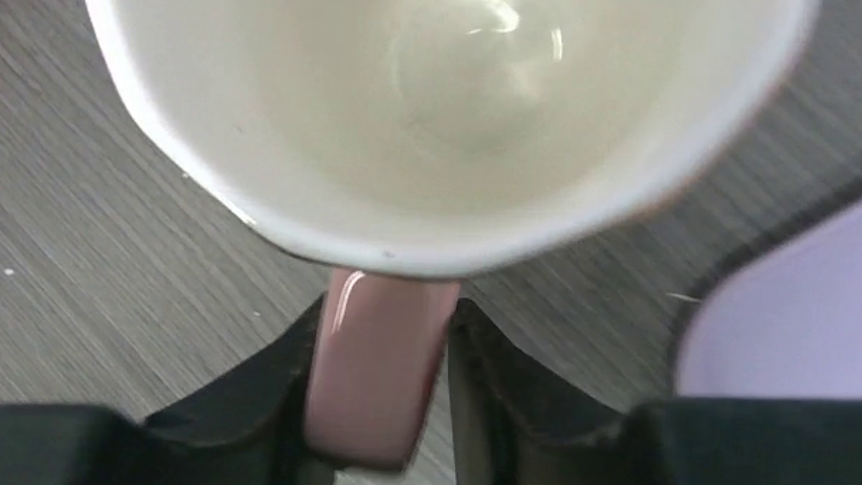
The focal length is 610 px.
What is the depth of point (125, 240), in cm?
19.6
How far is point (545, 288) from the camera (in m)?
0.175
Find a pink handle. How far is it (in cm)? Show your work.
Location: (379, 342)
Opposite edges: (315, 350), (435, 380)
Size in pixels = √((435 - 315)² + (380 - 350)²) = 124 px
Physical size ≈ 1.9 cm
Depth = focal length · physical size / size in pixels = 610 · 1.9 / 124 = 9.3 cm
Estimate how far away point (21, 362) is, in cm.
20.5
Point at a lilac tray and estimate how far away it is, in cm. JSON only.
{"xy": [859, 316], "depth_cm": 15.9}
